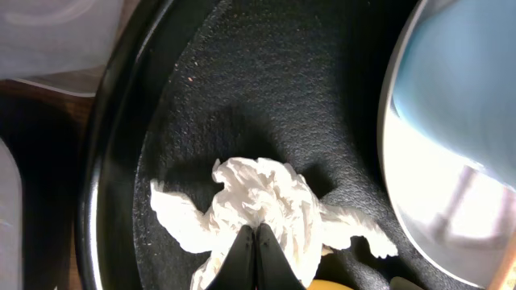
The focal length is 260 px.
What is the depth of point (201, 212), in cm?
12.6
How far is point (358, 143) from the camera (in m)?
0.13
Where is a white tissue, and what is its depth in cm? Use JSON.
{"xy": [266, 196], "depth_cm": 11.2}
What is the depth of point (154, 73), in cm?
10.3
